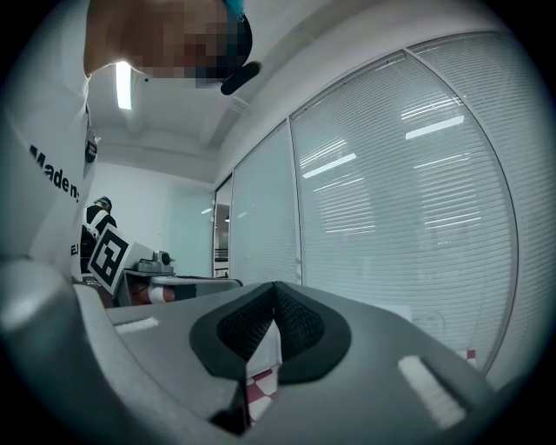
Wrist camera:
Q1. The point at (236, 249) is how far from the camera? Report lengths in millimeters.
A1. 1606 mm.

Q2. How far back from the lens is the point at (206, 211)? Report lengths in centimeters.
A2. 259 cm.

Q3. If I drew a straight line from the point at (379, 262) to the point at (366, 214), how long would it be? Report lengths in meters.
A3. 0.23 m.

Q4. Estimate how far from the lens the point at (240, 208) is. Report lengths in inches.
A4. 64 in.

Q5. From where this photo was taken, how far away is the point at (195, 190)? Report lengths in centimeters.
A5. 248 cm.

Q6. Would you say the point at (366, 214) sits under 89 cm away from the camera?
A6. Yep.

